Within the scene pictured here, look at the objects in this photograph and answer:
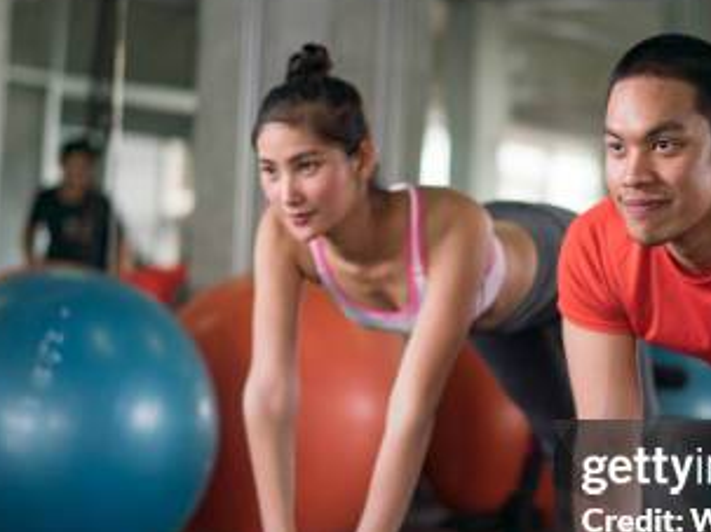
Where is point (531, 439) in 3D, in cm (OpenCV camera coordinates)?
(55, 54, 547)

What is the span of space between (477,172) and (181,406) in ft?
10.1

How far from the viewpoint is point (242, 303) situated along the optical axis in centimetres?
515

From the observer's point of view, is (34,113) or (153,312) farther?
(34,113)

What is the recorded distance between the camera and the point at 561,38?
7.55 meters

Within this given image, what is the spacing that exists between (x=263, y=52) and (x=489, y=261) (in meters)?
2.94

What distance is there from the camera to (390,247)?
3152mm

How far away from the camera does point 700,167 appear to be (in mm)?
2264

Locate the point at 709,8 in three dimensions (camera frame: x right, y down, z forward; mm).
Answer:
(1188, -866, 5880)

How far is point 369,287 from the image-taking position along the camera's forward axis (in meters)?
3.25

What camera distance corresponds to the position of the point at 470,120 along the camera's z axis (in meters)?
7.40

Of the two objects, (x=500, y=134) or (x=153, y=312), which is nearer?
(x=153, y=312)

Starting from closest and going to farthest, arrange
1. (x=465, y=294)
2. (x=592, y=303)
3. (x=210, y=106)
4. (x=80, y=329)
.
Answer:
(x=592, y=303), (x=465, y=294), (x=80, y=329), (x=210, y=106)

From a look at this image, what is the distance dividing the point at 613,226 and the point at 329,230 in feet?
2.20

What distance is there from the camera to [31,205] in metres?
7.37

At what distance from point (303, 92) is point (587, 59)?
4.72 m

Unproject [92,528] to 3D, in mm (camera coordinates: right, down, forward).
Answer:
(-664, 665, 4446)

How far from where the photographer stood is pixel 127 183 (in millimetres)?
7066

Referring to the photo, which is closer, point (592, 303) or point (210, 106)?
point (592, 303)

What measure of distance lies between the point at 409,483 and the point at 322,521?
2.09 meters

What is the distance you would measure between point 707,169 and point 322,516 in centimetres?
284

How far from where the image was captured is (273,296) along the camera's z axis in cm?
309

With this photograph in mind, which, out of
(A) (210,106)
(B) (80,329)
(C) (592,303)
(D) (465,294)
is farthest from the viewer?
(A) (210,106)
